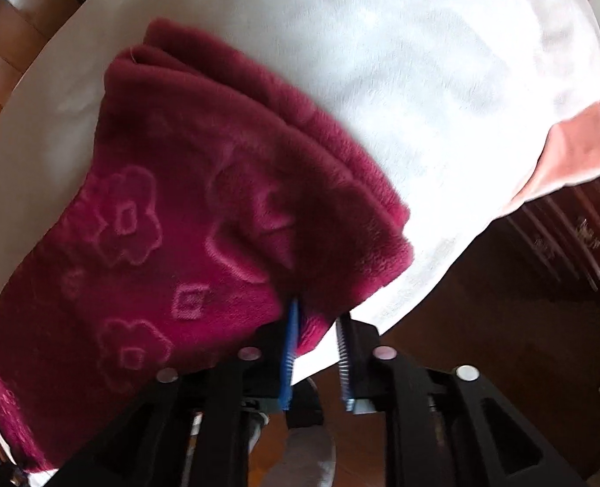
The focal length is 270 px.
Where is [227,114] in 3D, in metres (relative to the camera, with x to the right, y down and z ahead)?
(-0.030, -0.051, 0.097)

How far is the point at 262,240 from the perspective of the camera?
0.114 meters

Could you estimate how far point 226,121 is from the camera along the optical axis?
0.321ft

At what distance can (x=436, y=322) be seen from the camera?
0.695m

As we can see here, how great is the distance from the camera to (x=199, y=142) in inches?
4.01

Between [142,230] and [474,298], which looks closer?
[142,230]

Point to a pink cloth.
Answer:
(589,154)

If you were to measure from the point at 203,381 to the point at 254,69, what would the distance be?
0.122 metres

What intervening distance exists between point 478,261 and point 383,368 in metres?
0.797

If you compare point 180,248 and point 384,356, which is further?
point 180,248

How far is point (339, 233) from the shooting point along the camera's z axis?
11.2 cm

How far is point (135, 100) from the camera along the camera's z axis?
0.309ft

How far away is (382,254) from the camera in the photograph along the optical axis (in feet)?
0.355

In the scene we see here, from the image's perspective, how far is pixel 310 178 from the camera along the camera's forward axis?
0.353ft

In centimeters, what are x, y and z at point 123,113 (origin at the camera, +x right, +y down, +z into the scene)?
(-8.5, -6.0, 9.7)

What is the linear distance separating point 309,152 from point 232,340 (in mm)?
86

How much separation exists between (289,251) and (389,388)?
0.230 ft
